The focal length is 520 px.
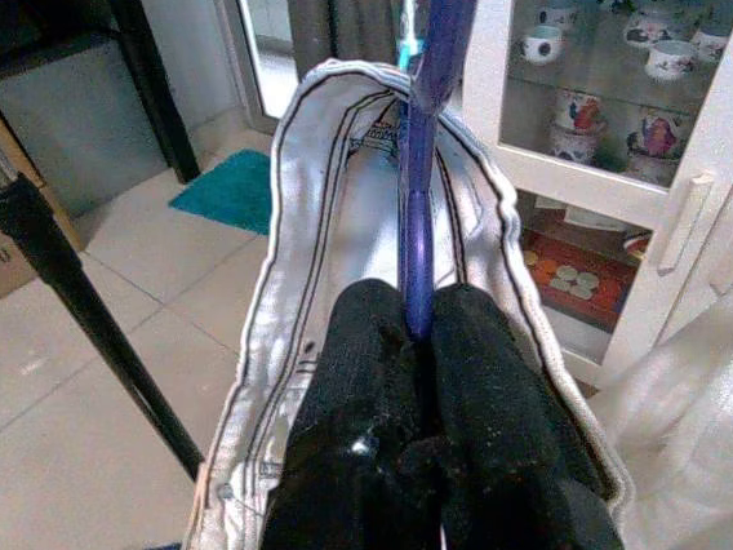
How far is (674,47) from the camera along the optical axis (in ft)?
1.899

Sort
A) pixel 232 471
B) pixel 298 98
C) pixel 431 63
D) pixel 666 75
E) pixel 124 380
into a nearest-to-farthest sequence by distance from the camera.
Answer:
1. pixel 431 63
2. pixel 298 98
3. pixel 232 471
4. pixel 124 380
5. pixel 666 75

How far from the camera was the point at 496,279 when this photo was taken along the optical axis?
0.112 m

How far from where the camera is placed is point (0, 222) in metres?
0.309

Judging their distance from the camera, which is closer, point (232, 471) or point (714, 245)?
point (232, 471)

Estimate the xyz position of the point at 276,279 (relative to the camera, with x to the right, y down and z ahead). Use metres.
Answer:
(-0.027, 0.001, 0.159)

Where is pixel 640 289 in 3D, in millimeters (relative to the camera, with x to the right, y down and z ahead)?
(370, 20, 685)

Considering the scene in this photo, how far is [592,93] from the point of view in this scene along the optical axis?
65.4cm

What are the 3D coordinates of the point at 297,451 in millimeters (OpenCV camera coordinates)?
(-8, 21, 62)

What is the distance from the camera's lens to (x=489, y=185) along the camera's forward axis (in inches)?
4.34

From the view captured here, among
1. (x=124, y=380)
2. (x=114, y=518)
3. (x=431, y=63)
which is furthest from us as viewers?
(x=114, y=518)

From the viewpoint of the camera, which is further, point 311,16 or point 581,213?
point 311,16

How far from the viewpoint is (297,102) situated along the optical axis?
13.0cm

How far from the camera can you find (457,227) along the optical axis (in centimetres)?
11.8

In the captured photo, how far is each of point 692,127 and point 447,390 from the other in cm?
64.7

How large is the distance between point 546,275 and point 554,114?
33.5cm

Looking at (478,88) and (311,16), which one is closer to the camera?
(478,88)

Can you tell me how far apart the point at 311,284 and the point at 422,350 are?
0.282 ft

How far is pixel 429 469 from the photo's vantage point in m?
0.061

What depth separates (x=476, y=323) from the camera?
7.8 cm

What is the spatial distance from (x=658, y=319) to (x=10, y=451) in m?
1.109

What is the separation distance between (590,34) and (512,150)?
0.564 feet

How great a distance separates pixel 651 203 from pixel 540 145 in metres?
0.172
